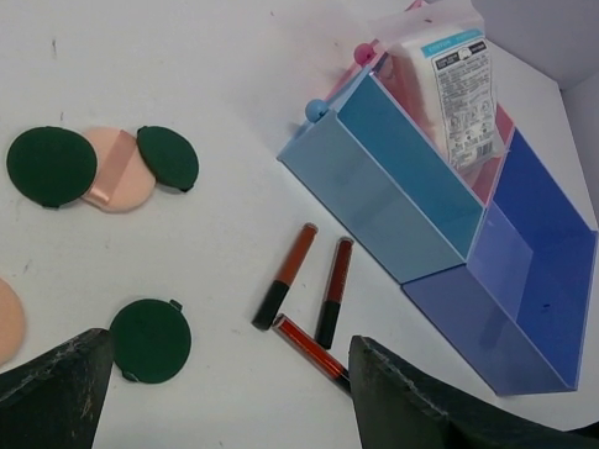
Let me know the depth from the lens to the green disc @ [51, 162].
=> The estimated depth of the green disc @ [51, 162] from the camera is 29.5 cm.
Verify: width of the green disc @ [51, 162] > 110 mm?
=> No.
